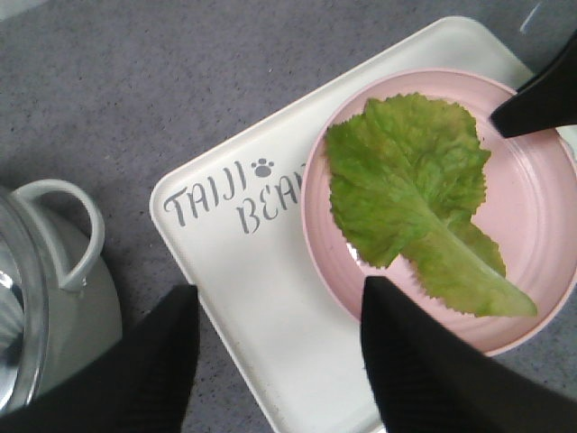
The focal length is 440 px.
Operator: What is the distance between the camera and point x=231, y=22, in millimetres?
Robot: Approx. 481 mm
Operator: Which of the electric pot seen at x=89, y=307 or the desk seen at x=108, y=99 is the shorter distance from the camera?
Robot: The electric pot
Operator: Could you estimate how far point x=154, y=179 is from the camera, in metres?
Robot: Approx. 0.411 m
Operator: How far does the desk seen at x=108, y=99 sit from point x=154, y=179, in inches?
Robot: Approx. 4.2 in
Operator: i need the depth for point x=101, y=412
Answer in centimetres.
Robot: Approx. 6.4 cm
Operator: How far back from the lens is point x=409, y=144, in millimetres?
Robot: Approx. 339 mm
